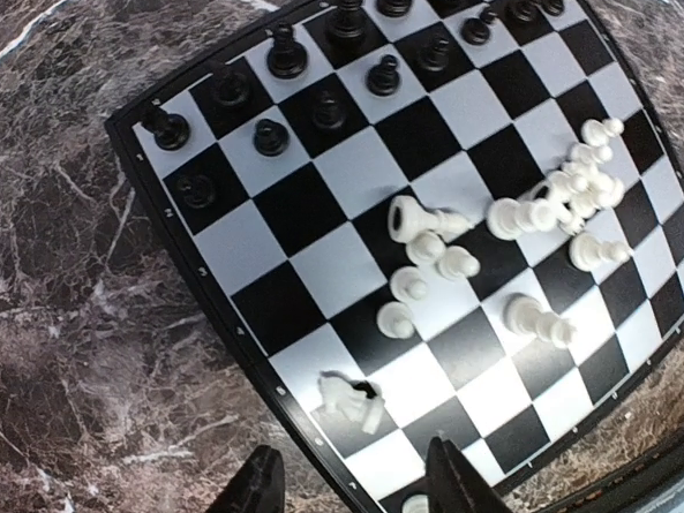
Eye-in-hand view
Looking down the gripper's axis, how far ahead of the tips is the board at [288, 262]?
I'd say 3.7 inches.
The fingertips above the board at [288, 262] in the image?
No.
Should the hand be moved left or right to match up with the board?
Left!
